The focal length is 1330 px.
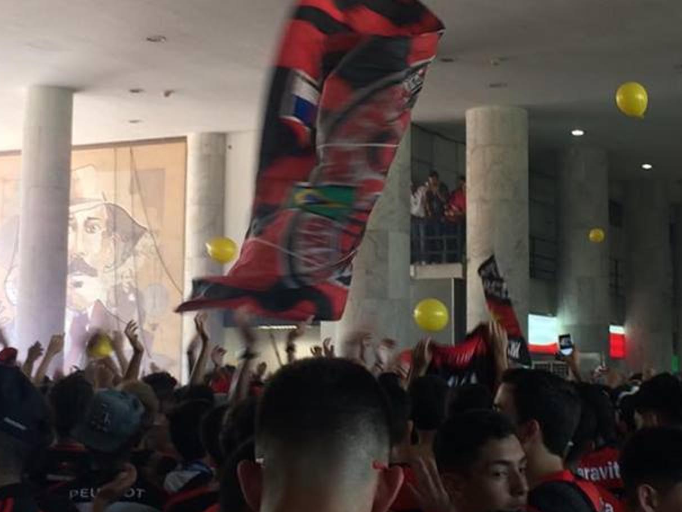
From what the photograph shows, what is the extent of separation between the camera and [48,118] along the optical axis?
68.0 ft

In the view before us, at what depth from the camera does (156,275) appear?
26.3 m

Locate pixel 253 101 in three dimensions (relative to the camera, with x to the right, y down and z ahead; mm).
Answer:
(-1425, -2534, 21757)

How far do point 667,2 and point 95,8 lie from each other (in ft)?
22.4

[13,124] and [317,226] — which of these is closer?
[317,226]

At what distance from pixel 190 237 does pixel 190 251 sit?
0.95 feet

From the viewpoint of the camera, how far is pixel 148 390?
6613 mm

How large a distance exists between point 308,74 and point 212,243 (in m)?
9.39

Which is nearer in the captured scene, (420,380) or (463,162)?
(420,380)

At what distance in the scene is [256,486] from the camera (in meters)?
2.24

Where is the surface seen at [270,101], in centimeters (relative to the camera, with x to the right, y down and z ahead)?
(-48, -105, 901)

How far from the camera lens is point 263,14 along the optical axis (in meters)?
16.2

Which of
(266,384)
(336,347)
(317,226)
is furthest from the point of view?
(336,347)

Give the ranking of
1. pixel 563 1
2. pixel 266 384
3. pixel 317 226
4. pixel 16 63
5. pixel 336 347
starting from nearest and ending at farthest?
pixel 266 384 < pixel 317 226 < pixel 563 1 < pixel 16 63 < pixel 336 347

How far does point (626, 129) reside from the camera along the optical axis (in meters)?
24.5

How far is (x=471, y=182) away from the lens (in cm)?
2182

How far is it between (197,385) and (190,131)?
60.7 feet

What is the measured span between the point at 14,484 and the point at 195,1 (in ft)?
41.8

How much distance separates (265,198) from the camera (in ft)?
27.4

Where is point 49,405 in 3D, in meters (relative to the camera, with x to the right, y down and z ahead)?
(-1.21, 0.62, 5.62)

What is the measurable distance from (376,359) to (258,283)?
2.37 metres

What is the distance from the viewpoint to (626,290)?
32.4m

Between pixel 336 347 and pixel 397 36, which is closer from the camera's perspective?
pixel 397 36
